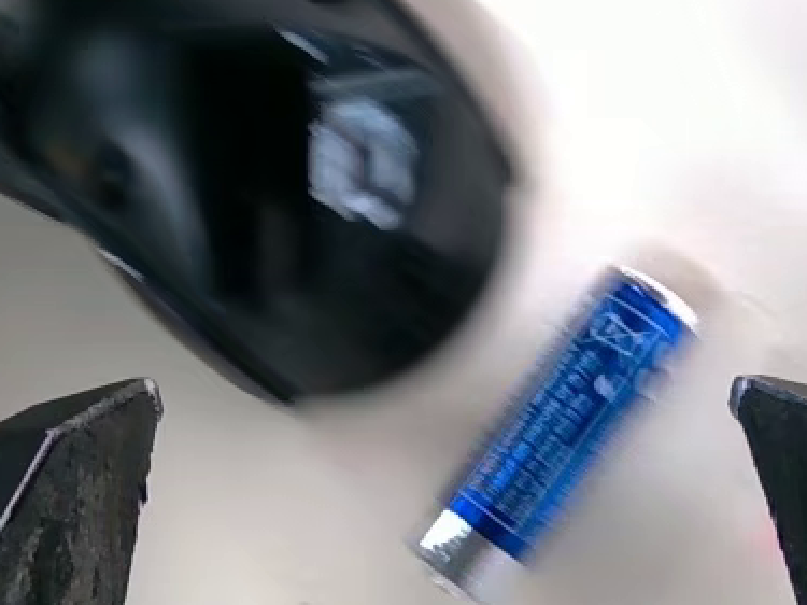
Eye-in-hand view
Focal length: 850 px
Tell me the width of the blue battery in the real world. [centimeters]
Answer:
1.4 cm
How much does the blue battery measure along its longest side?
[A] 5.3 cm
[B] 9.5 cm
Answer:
[A] 5.3 cm
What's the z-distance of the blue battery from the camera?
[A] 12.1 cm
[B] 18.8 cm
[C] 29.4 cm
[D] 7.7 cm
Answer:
[A] 12.1 cm
